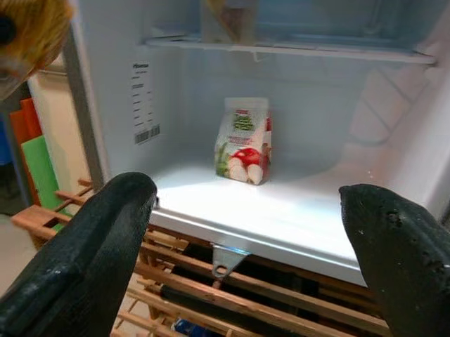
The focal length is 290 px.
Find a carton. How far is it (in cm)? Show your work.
Pixel: (245, 140)
Edges: (242, 97), (242, 182)
Size in pixels = 182 - 97 = 85 px
True size ≈ 12.0 cm
Distance = focal length * true size / size in pixels = 290 * 12.0 / 85 = 40.9 cm
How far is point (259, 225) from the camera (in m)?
0.33
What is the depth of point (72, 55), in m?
0.31
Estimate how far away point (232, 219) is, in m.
0.34
